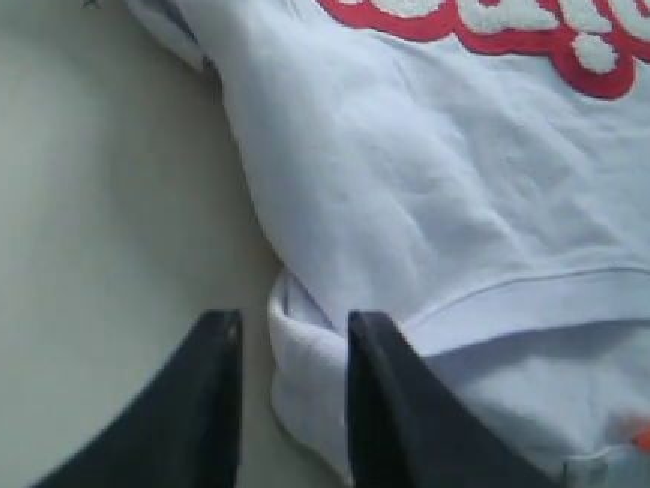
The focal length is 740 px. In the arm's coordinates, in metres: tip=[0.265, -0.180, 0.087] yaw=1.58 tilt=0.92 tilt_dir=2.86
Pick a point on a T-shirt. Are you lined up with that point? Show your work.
T-shirt: pixel (457, 39)
Going straight down, the gripper lands at: (158, 457)
Gap right in the picture: about 0.100 m
Gap up in the picture: about 0.161 m
Picture right, in the arm's axes = (cos(yaw), sin(yaw)) = (cos(1.58), sin(1.58)) = (-0.009, 1.000)
Picture up, in the arm's axes = (-sin(yaw), cos(yaw)) = (-1.000, -0.009)
Move = gap right * picture right + gap up * picture up = 0.100 * (-0.009, 1.000) + 0.161 * (-1.000, -0.009) = (-0.162, 0.099) m
New position = tip + move = (0.265, -0.180) + (-0.162, 0.099) = (0.103, -0.081) m
Distance to move = sqrt((-0.162)^2 + 0.099^2) = 0.190 m
Lined up (within 0.02 m)? 0.190 >= 0.02, so no
